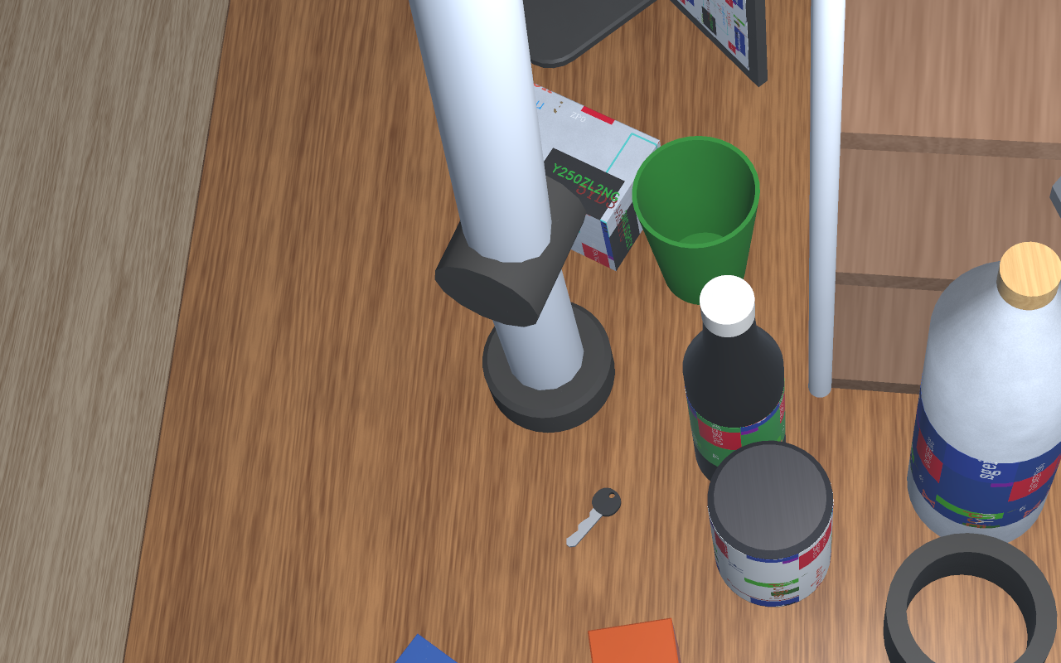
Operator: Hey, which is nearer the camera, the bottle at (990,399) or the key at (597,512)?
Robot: The bottle
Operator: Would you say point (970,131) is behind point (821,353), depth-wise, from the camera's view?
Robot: No
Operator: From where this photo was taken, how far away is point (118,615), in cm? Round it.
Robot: 208cm
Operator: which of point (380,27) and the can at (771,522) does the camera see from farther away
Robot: Point (380,27)
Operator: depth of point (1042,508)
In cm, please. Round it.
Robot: 115cm
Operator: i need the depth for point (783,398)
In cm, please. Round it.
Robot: 110cm
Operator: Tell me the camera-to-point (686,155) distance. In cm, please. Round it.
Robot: 119cm
